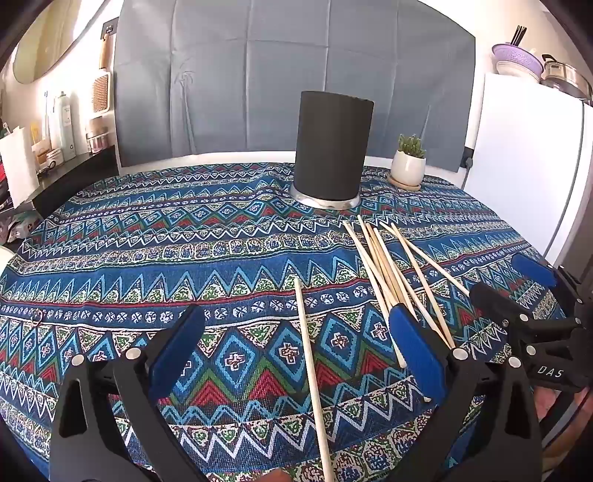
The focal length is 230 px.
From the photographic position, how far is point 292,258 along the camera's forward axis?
22.6cm

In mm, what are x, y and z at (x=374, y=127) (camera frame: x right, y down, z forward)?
(232, -334, 584)

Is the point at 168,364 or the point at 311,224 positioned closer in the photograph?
the point at 168,364

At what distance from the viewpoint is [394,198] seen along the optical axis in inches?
14.95

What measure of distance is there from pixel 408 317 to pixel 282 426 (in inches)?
3.60

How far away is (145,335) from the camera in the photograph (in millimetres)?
135

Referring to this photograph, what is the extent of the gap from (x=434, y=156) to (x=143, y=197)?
86.1cm

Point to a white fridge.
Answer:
[519, 167]

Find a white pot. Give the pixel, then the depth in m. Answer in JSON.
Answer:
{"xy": [408, 167], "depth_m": 0.431}

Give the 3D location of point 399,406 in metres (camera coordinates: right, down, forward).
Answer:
(0.067, 0.106, 0.107)

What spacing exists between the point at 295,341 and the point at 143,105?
653 mm

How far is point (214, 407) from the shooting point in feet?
0.34

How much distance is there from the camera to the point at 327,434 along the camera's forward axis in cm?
9.5

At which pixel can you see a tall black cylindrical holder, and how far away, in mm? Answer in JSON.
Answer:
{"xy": [330, 148], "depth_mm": 287}

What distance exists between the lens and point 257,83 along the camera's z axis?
1.535 ft

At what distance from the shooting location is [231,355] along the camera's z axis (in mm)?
136

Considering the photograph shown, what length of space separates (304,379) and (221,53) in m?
0.64

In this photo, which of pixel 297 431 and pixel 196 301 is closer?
pixel 297 431

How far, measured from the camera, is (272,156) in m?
0.59

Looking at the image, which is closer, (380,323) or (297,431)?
(297,431)

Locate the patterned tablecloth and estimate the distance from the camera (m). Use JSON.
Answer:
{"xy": [166, 241], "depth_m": 0.233}
